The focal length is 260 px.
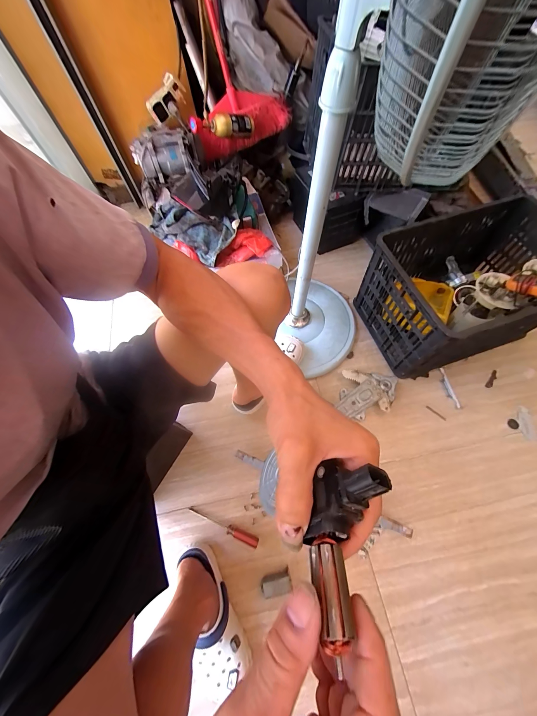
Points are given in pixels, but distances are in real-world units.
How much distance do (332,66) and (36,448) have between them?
0.568 meters

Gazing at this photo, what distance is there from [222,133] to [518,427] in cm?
123.3

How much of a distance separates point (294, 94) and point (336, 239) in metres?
0.509

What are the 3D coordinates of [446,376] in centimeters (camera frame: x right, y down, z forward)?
(52.6, 5.6, 75.9)

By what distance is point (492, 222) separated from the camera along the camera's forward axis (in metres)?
0.770

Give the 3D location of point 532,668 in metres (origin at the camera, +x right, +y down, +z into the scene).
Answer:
(0.526, 0.620, 0.512)

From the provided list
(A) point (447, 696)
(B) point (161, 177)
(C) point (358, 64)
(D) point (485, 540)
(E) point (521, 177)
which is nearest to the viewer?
(C) point (358, 64)

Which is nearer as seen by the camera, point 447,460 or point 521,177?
point 447,460

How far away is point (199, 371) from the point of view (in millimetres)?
428

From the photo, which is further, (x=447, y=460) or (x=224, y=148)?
(x=224, y=148)

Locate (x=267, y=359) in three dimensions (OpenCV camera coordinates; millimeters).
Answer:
(-1, 2, 237)

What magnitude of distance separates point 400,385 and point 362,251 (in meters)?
0.551

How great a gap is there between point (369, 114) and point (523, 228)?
55.8cm

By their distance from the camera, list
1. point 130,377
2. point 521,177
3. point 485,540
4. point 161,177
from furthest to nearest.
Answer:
point 521,177
point 161,177
point 485,540
point 130,377

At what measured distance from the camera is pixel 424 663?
525mm

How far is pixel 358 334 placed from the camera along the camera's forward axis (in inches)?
33.89

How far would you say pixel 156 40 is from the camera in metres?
0.695

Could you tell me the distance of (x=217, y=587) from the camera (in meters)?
0.544

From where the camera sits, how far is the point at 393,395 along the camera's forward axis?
0.728 metres

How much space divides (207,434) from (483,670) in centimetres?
76.5

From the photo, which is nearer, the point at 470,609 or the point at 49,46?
the point at 470,609

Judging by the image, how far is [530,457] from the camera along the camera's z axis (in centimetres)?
66.5

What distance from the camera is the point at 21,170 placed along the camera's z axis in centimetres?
17.8
